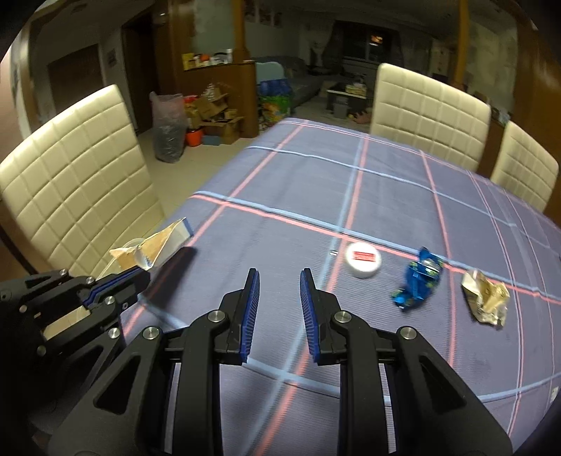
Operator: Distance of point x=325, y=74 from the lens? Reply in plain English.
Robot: 444 centimetres.
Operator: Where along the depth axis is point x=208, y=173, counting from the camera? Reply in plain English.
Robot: About 177 centimetres from the camera.
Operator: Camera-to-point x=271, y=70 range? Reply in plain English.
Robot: The camera is 217 centimetres from point x=271, y=70.
